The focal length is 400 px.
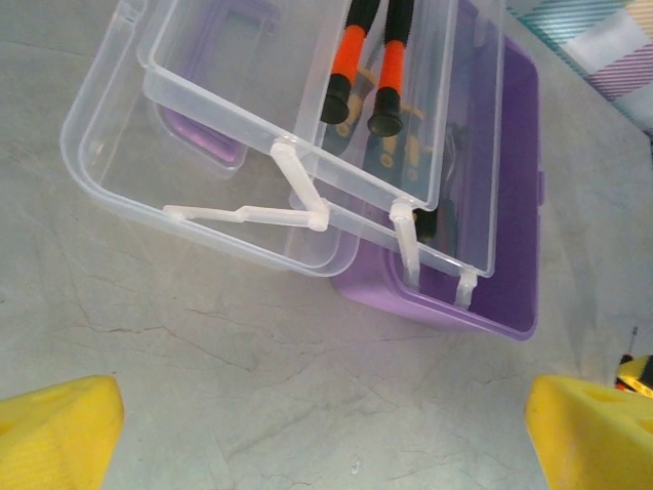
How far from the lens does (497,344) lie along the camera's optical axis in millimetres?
383

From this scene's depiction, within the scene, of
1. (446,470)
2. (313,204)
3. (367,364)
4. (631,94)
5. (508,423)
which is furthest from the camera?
(631,94)

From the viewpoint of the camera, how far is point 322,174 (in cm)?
16.1

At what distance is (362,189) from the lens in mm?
167

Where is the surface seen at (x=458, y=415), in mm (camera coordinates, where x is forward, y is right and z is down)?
(337, 111, 143)

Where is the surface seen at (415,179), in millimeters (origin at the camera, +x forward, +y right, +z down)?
(182, 40, -29)

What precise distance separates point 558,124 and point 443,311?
1.401 feet

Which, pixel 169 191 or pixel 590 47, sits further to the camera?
pixel 590 47

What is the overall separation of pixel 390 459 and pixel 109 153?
0.910 feet

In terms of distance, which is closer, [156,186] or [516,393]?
[156,186]

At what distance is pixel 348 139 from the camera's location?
210 millimetres

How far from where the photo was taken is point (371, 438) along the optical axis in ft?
0.939

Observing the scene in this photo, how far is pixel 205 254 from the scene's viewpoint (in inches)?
9.70

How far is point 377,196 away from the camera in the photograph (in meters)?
0.171

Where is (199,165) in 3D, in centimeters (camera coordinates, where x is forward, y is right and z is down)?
(25.4, -8.1, -5.1)

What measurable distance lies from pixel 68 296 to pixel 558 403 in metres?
0.217

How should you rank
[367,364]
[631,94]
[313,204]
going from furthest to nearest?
[631,94]
[367,364]
[313,204]

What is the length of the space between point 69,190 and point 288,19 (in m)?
0.212

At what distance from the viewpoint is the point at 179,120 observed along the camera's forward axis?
9.81 inches

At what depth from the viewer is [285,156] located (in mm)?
149

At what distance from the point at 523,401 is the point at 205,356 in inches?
12.42

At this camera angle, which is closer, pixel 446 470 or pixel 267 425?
pixel 267 425

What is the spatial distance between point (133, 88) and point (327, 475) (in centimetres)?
27.4
